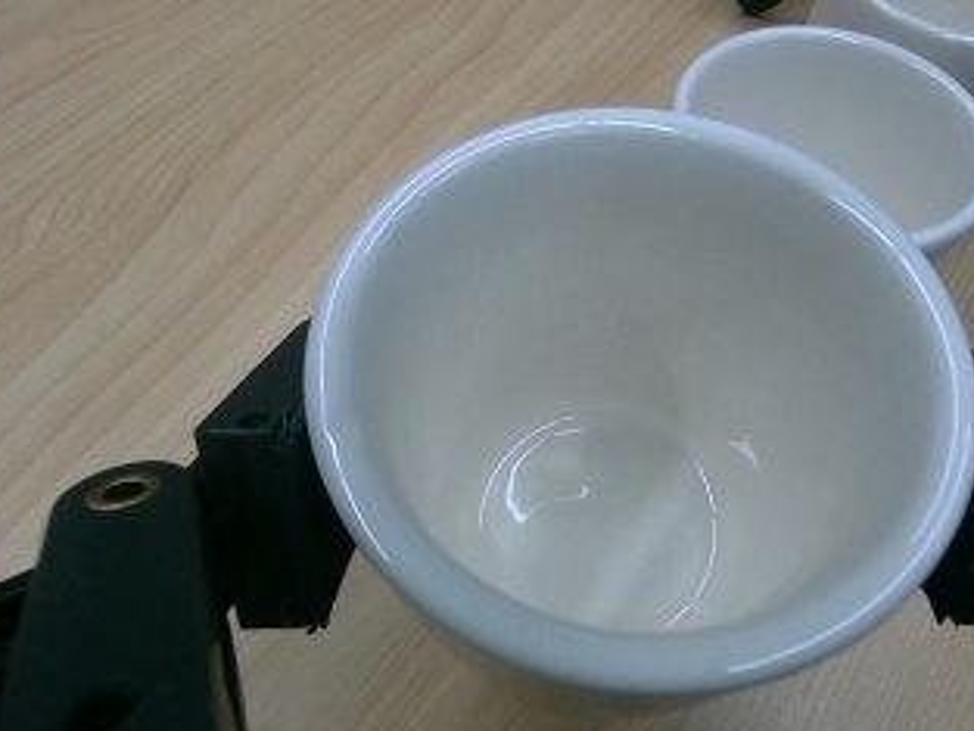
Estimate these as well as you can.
What's the grasp width for the white cup at (642, 384)? Roughly is fine. 76 millimetres
